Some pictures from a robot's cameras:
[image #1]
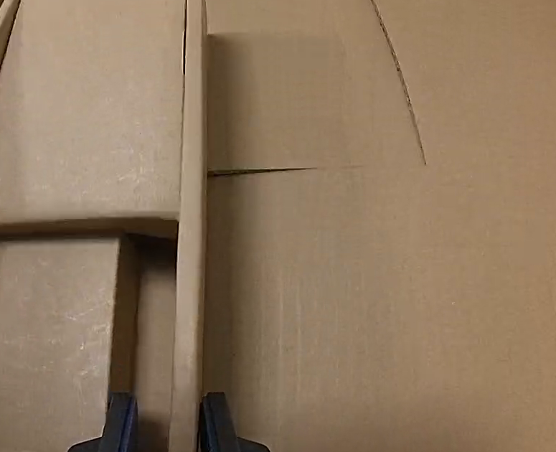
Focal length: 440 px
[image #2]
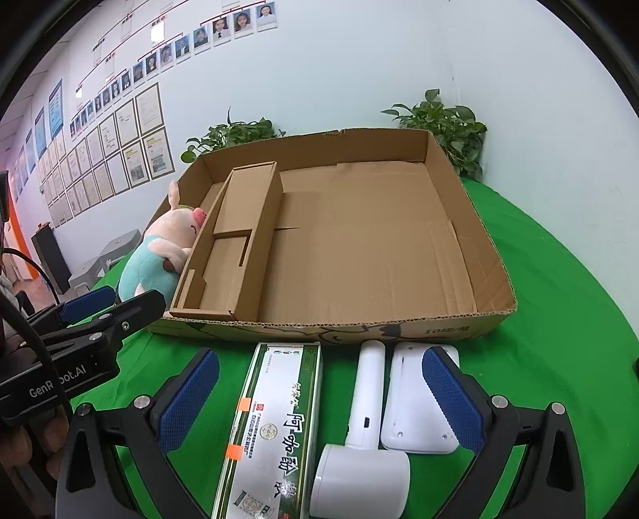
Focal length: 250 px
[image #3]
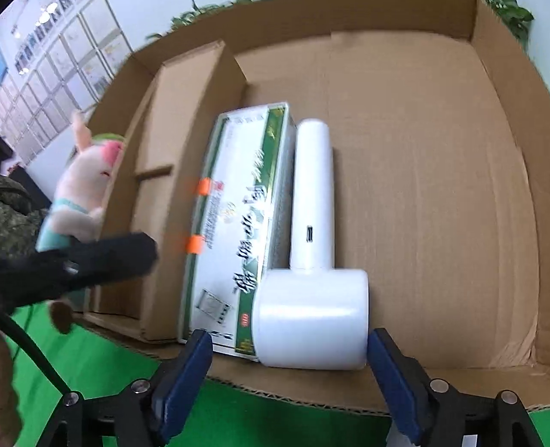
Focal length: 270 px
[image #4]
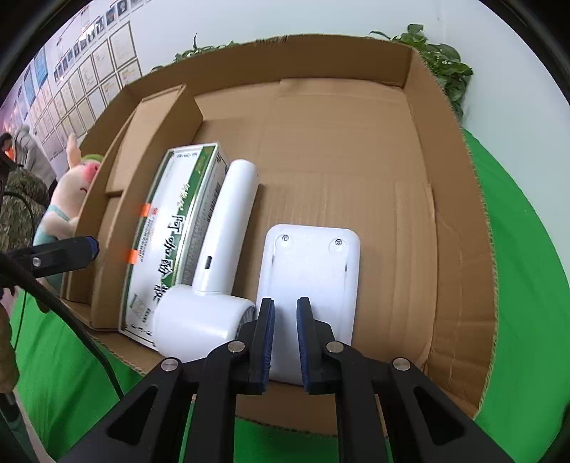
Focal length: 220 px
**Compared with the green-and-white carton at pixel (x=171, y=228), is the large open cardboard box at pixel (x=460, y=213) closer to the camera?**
yes

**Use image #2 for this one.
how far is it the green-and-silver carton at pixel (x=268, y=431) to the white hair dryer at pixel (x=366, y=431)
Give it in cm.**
8.1 cm

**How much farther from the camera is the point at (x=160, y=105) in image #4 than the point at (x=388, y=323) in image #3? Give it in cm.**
3.3 cm

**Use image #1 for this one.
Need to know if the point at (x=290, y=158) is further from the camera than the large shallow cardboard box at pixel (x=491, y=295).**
yes

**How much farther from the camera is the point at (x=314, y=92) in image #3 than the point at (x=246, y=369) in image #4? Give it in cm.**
15.1 cm

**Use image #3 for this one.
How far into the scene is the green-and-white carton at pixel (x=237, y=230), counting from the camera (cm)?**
15.9 cm

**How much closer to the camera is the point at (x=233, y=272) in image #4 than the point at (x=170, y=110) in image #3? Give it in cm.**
6.2 cm

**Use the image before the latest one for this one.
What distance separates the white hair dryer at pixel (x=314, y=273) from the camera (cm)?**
13.3 cm

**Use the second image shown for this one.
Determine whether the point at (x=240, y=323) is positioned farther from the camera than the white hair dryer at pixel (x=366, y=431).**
yes

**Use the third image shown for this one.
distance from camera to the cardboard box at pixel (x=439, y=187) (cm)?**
15.8 cm

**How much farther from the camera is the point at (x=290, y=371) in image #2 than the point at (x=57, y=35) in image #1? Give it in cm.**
6.7 cm

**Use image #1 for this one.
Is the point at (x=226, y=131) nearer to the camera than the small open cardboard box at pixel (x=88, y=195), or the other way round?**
the small open cardboard box at pixel (x=88, y=195)

